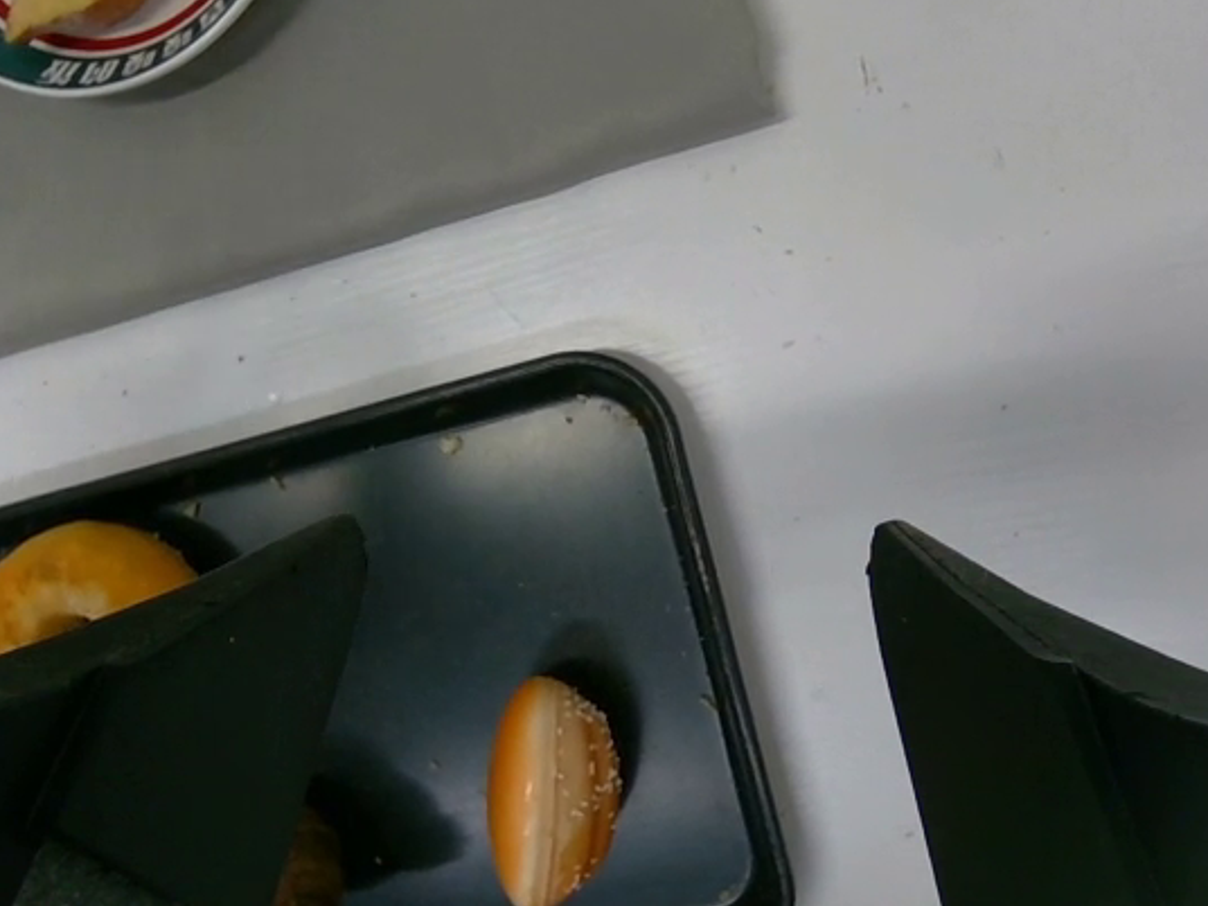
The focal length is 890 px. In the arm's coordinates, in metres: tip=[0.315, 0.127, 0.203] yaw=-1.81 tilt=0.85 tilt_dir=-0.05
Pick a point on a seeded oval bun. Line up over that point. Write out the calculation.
Seeded oval bun: pixel (555, 796)
Where the gripper would land: (739, 458)
Offset right in the image ≈ -0.057 m
Offset up in the image ≈ -0.115 m
Image right, in the arm's axes = (cos(yaw), sin(yaw)) = (cos(-1.81), sin(-1.81)) = (-0.237, -0.972)
Image up, in the arm's axes = (-sin(yaw), cos(yaw)) = (0.972, -0.237)
Move = offset right × image right + offset up × image up = -0.057 × (-0.237, -0.972) + (-0.115) × (0.972, -0.237) = (-0.098, 0.083) m
Target = tip + move = (0.315, 0.127) + (-0.098, 0.083) = (0.217, 0.210) m
Distance to move = √((-0.098)² + 0.083²) = 0.128 m
Lined up already (within 0.02 m)? 0.128 ≥ 0.02, so no
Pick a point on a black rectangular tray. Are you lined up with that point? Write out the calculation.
Black rectangular tray: pixel (584, 503)
Where the gripper would land: (739, 458)
Offset right in the image ≈ -0.059 m
Offset up in the image ≈ -0.019 m
Image right, in the arm's axes = (cos(yaw), sin(yaw)) = (cos(-1.81), sin(-1.81)) = (-0.237, -0.972)
Image up, in the arm's axes = (-sin(yaw), cos(yaw)) = (0.972, -0.237)
Move = offset right × image right + offset up × image up = -0.059 × (-0.237, -0.972) + (-0.019) × (0.972, -0.237) = (-0.004, 0.062) m
Target = tip + move = (0.315, 0.127) + (-0.004, 0.062) = (0.311, 0.189) m
Distance to move = √((-0.004)² + 0.062²) = 0.062 m
Lined up (within 0.02 m)? 0.062 ≥ 0.02, so no
